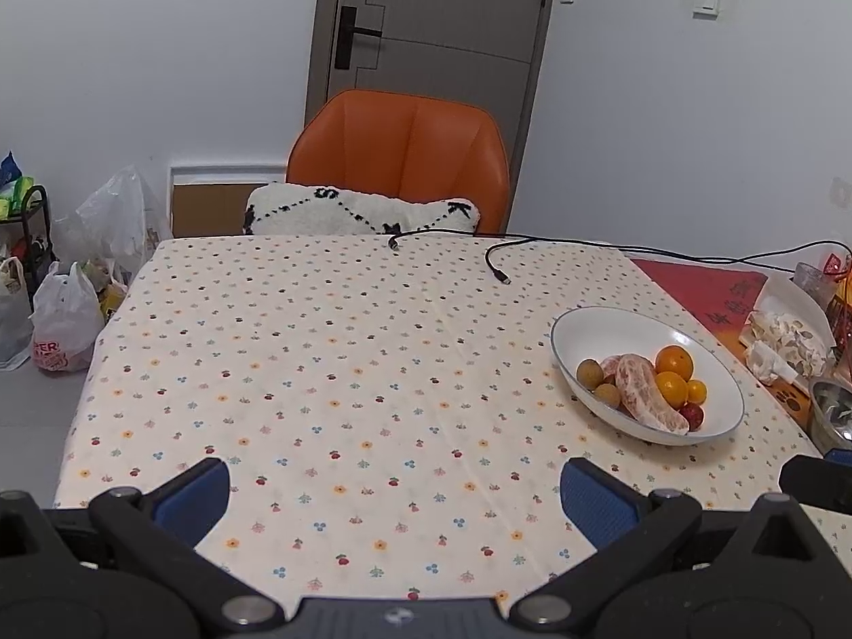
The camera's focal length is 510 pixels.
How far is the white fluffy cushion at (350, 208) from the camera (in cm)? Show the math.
True size ~ 47.7 cm
Edges: (247, 208), (478, 210)
Size in the image = sqrt((478 - 247)**2 + (210 - 208)**2) = 231 px
Distance = focal length * true size / size in the image = 510 * 47.7 / 231 = 105.3 cm
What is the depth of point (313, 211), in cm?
97.7
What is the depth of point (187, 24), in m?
1.374
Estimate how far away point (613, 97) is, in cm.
138.8
